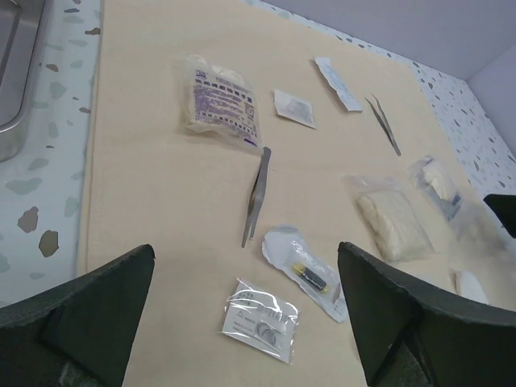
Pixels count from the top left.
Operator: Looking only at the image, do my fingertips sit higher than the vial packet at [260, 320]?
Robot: Yes
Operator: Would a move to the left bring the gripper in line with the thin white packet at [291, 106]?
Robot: No
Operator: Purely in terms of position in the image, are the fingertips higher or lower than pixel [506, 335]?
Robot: Higher
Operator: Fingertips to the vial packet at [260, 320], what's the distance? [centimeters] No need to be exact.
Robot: 14
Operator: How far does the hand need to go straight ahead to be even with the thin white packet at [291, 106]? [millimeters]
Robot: 299
